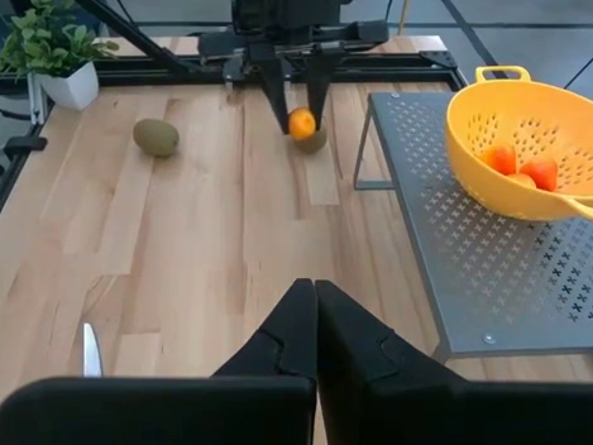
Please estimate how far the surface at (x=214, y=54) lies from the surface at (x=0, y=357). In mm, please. 383 mm
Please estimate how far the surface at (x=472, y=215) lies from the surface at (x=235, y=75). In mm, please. 522 mm
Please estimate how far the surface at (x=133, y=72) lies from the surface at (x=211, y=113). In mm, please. 185 mm
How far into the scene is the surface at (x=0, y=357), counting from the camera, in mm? 419 mm
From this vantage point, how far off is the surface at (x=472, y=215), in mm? 377 mm
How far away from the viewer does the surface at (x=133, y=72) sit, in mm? 750 mm
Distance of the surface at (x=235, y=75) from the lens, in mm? 741 mm
